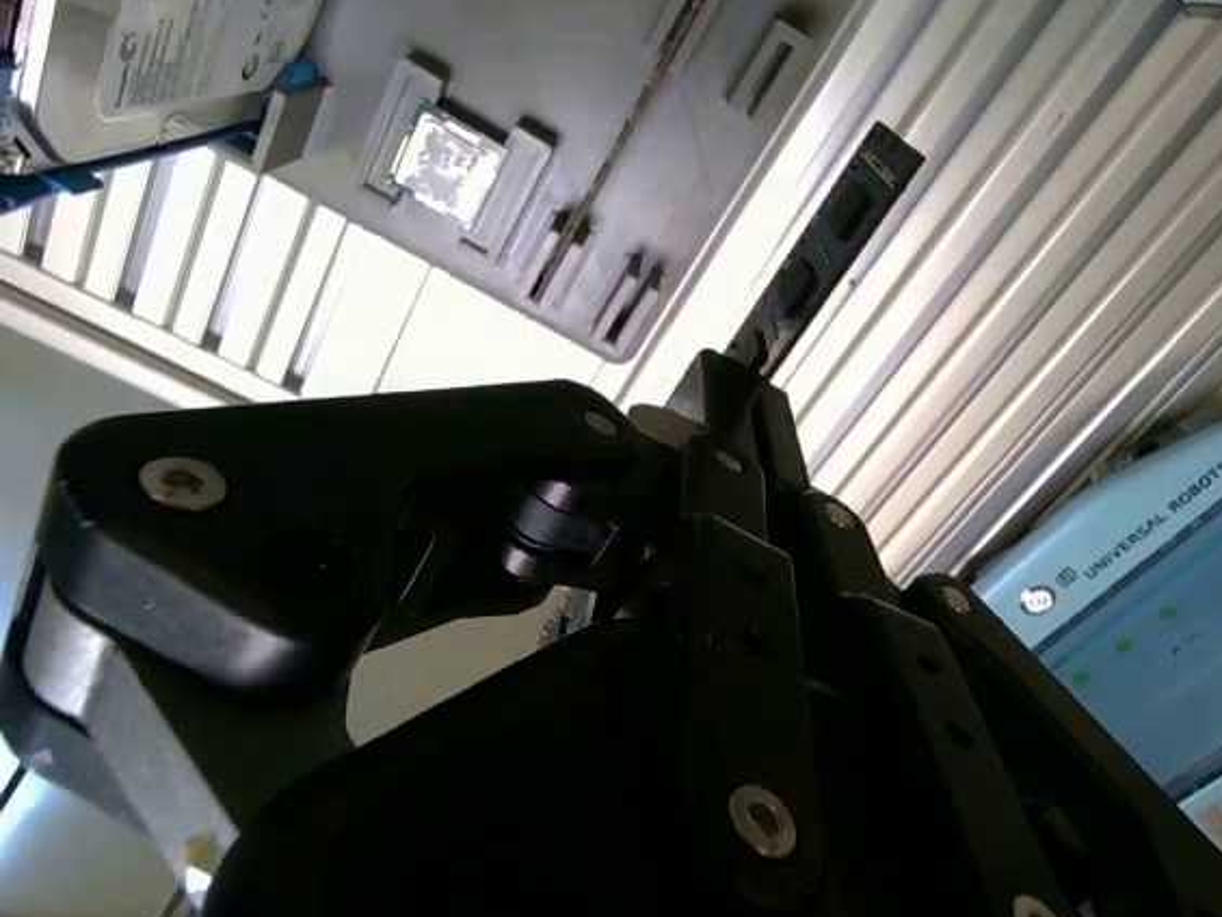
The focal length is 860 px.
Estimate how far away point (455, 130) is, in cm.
33.1
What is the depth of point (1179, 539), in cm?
39.4
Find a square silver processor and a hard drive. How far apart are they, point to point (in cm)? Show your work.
Square silver processor: pixel (448, 163), depth: about 33.6 cm
Hard drive: pixel (152, 31), depth: about 23.1 cm
Difference in the image plane: about 5.2 cm
Depth difference = 33.6 - 23.1 = 10.5 cm
Straight-line distance = sqrt(difference in the image plane^2 + depth difference^2) = sqrt(5.2^2 + 10.5^2) = 11.7 cm
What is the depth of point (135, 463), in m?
0.07
